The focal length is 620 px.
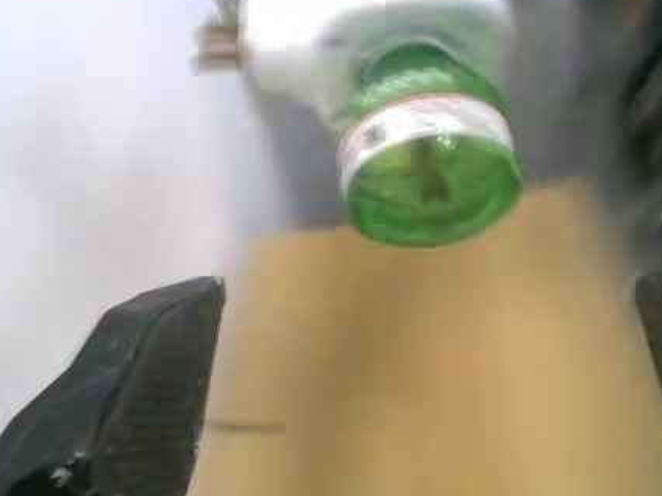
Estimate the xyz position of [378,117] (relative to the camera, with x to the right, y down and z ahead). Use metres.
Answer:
(0.010, -0.028, 0.131)

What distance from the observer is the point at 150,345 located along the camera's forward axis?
0.074 meters

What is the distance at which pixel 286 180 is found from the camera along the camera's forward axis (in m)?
0.781

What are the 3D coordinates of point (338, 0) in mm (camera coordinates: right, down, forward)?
(2, -57, 141)

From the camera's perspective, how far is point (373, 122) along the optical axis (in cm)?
13.1

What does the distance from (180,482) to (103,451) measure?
0.81 inches

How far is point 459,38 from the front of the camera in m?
0.144

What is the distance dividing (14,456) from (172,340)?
0.023m

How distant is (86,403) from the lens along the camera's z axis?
0.221 feet

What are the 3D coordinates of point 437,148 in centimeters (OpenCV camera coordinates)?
(2.2, -2.1, 12.8)

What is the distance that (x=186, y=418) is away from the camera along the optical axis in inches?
3.35

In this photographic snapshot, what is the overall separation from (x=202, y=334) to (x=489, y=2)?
0.100m

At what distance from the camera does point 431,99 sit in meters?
0.129

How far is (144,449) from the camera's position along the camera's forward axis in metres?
0.071

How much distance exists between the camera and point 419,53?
13.8 cm
